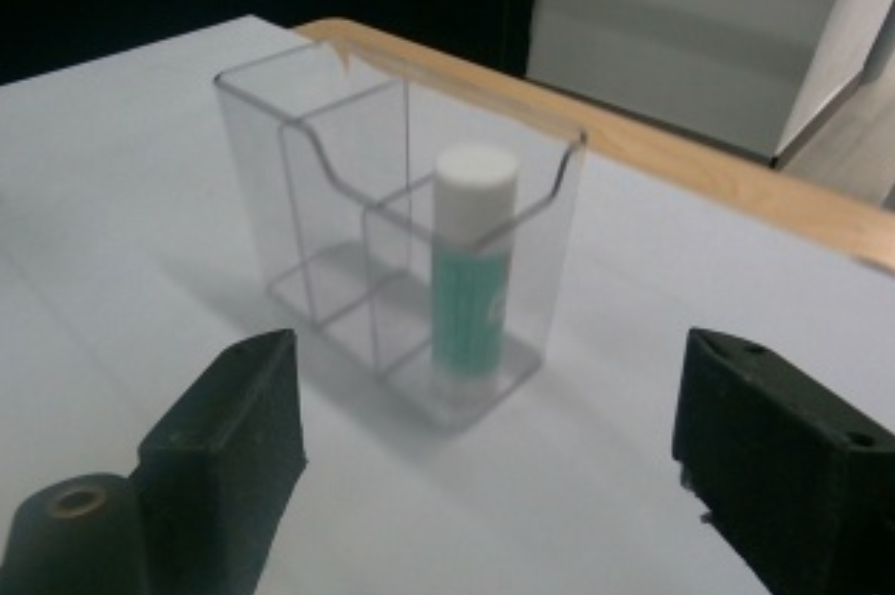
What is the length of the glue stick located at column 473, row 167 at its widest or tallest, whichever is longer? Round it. 9 cm
